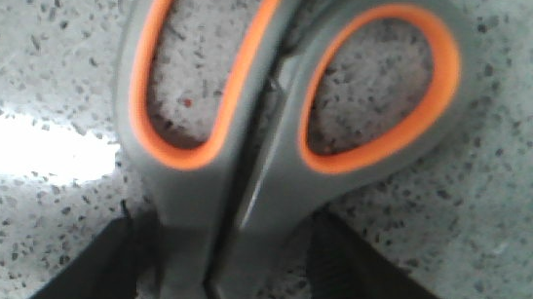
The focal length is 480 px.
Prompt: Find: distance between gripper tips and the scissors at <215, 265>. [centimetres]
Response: 0.5 centimetres

